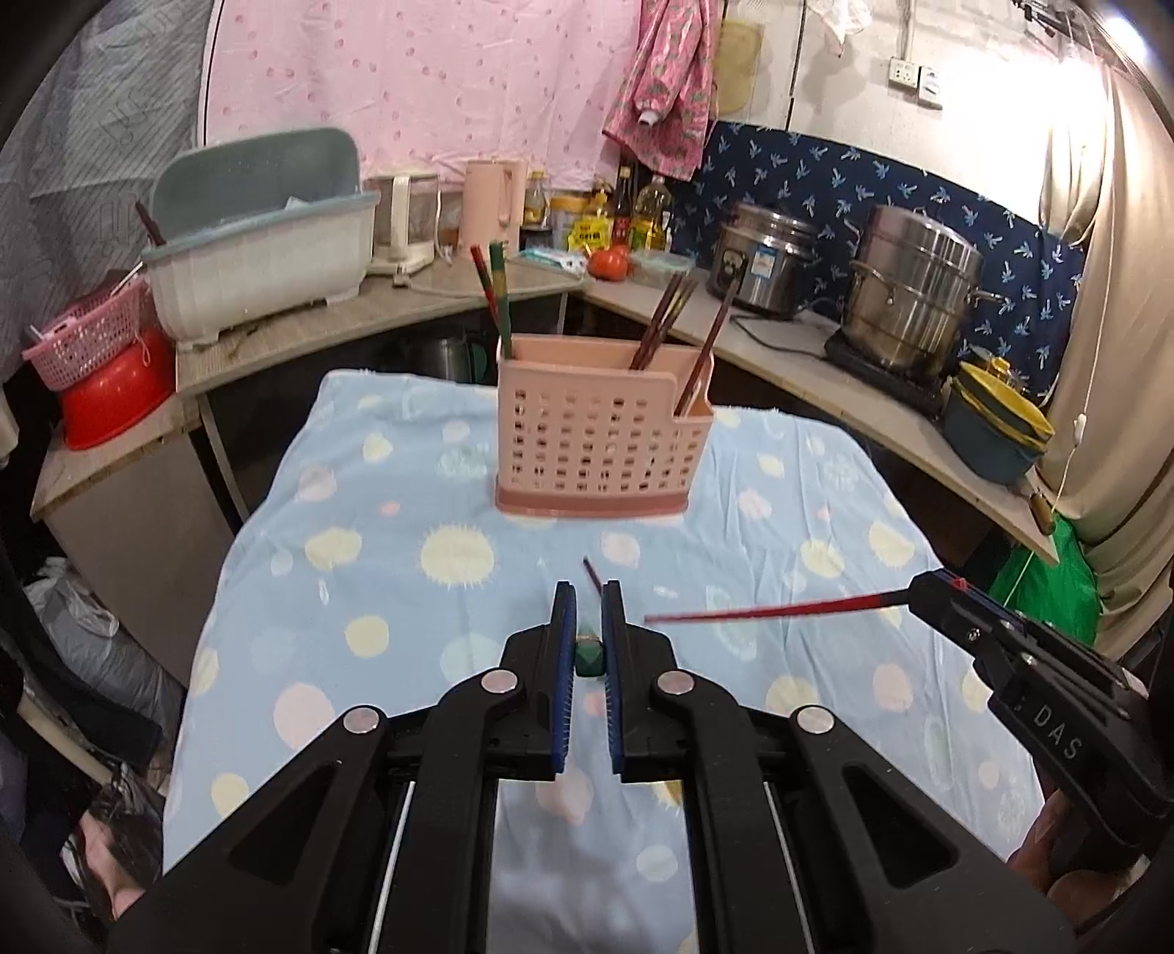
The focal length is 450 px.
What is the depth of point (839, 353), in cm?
78.2
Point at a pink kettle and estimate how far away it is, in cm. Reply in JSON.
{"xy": [494, 202], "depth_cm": 85.2}
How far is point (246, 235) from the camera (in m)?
0.429
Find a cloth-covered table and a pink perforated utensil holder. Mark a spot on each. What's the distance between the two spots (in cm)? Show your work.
Cloth-covered table: pixel (367, 558), depth ≈ 33.2 cm
Pink perforated utensil holder: pixel (599, 437), depth ≈ 36.6 cm
Offset across the image ≈ 21.2 cm
Depth offset = 36.6 − 33.2 = 3.4 cm
Distance = √(offset across the image² + depth offset²) = √(21.2² + 3.4²) = 21.5 cm
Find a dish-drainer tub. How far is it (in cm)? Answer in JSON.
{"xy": [257, 243], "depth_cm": 45.2}
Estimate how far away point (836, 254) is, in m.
1.007
